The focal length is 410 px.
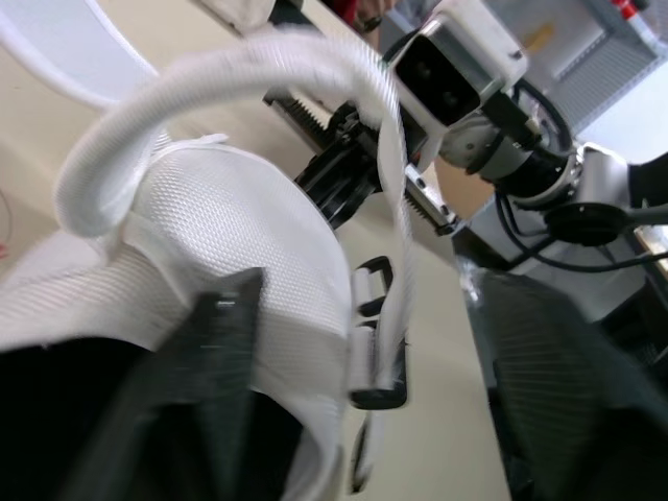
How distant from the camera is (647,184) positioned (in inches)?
12.64

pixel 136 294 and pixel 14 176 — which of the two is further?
pixel 14 176

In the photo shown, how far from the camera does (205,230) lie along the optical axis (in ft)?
0.33

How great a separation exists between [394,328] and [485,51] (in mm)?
130

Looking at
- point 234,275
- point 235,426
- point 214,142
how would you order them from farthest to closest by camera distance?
point 214,142 > point 234,275 > point 235,426

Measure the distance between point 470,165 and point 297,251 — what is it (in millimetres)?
232

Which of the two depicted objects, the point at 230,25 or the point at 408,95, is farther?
the point at 230,25

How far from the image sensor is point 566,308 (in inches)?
3.02

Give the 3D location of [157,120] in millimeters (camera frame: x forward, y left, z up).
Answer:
(63, 27, 20)

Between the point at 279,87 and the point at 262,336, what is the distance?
0.06 m

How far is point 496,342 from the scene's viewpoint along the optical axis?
0.09 m

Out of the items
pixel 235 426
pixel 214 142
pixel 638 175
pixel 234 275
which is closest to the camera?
pixel 235 426

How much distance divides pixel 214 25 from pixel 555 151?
0.28 meters

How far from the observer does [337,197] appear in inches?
7.89

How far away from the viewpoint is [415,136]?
21.5cm

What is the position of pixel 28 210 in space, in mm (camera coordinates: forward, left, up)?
(144, 109, 14)

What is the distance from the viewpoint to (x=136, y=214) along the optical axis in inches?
3.67

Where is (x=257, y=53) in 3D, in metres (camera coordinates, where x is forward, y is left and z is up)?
(0.066, 0.013, 0.032)

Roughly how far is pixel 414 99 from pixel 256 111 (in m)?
0.13

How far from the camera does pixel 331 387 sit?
0.347ft

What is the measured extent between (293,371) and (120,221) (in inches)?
2.08

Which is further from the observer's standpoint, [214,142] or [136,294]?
[214,142]

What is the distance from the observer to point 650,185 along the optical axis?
1.051 feet
